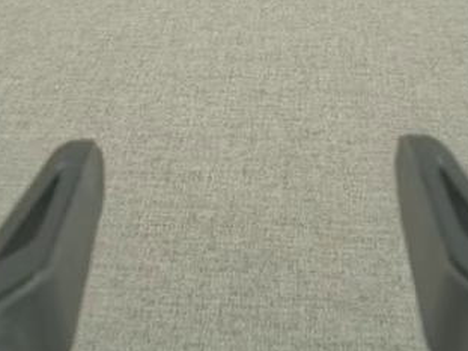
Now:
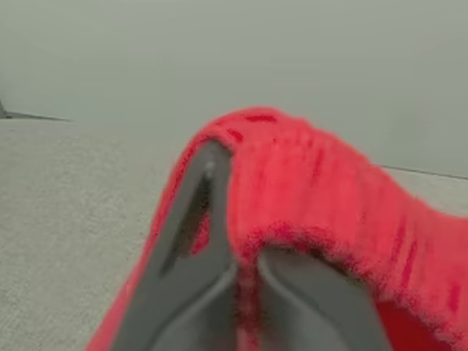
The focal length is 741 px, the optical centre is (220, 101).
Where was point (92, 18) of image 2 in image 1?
out of view
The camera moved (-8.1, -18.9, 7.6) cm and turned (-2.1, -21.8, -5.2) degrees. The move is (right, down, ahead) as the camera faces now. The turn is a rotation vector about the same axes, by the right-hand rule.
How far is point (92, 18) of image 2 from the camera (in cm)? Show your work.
Match in image 1: out of view, so can't triangulate
Depth ≈ 98.2 cm
